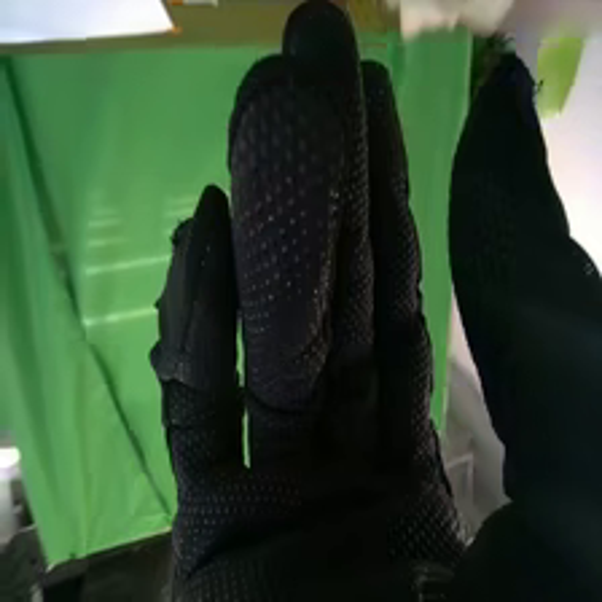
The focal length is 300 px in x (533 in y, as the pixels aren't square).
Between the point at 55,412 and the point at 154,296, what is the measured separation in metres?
0.48

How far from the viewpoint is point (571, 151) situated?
2388mm

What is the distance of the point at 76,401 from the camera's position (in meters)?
1.21

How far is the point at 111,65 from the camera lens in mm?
1039

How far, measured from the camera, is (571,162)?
2392mm

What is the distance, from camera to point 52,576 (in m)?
2.44

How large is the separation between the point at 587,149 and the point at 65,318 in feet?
11.06

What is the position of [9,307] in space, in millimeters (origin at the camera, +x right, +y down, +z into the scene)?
(-1083, 18, 1109)

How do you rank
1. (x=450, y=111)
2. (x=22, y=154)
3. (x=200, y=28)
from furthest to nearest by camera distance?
(x=450, y=111), (x=22, y=154), (x=200, y=28)

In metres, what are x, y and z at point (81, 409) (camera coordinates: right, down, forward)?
(-0.901, 0.253, 1.222)

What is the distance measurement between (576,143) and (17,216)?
3.45m

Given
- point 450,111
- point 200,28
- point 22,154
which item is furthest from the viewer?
point 450,111

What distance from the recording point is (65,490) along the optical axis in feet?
4.17

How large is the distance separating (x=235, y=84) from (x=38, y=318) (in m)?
0.90

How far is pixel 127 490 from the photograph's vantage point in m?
1.33

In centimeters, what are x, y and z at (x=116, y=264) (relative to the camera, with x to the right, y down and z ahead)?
(-71.7, -7.4, 115.8)

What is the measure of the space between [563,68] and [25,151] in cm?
326.8

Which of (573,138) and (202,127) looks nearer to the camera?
(202,127)

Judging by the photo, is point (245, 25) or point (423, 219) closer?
point (245, 25)

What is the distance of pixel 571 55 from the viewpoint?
2.27 m

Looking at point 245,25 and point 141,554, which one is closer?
point 245,25

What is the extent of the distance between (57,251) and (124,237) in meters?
0.23

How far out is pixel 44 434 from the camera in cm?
121.9
